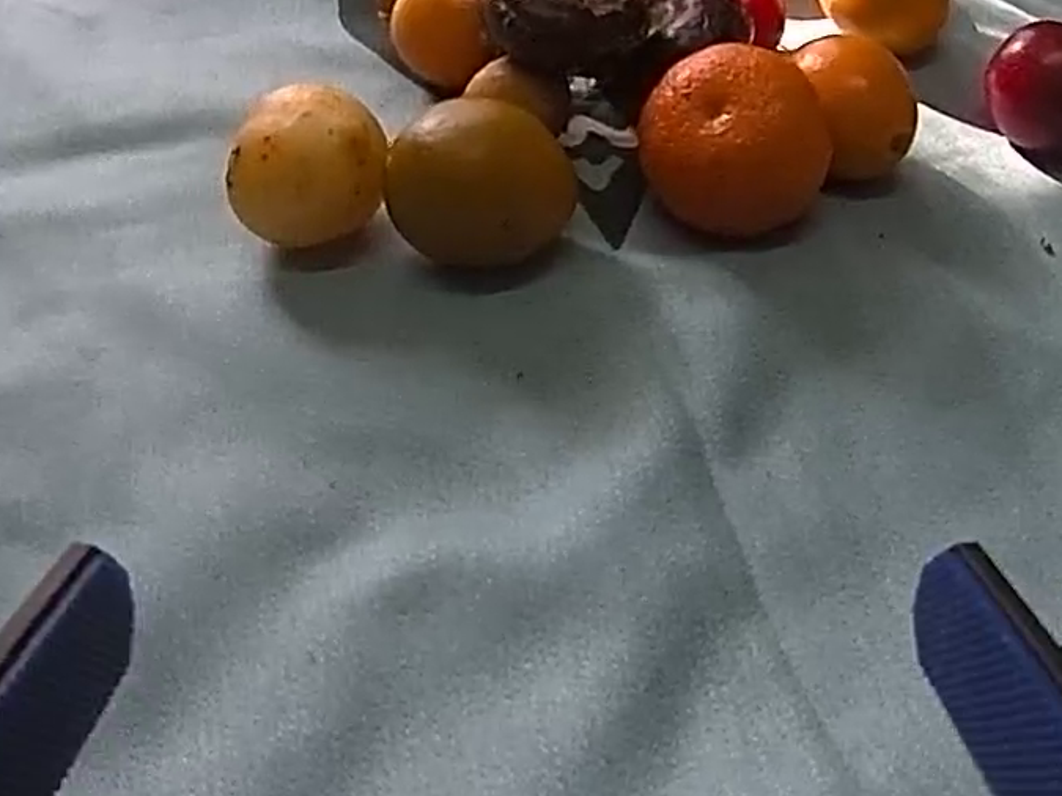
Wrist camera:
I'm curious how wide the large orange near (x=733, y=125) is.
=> 4 cm
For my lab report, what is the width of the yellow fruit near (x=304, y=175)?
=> 4 cm
